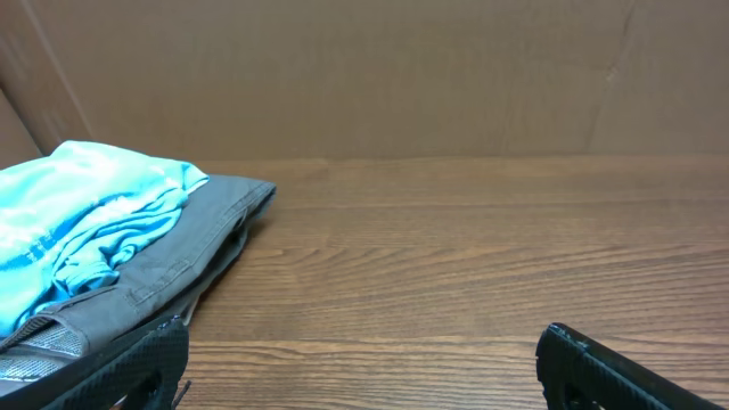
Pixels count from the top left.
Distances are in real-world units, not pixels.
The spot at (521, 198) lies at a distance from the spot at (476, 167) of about 11 cm.
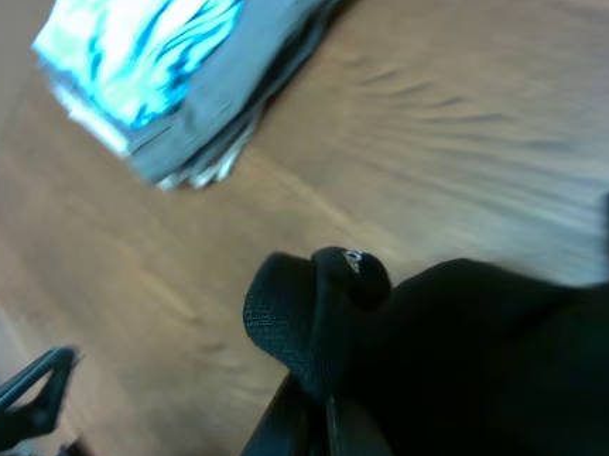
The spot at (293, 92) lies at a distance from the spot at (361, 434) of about 39 cm.
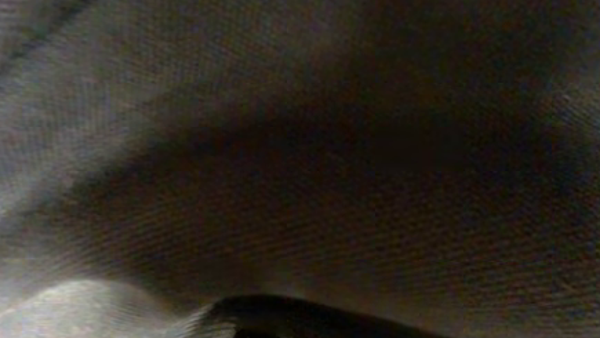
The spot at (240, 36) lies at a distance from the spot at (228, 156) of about 2 cm.
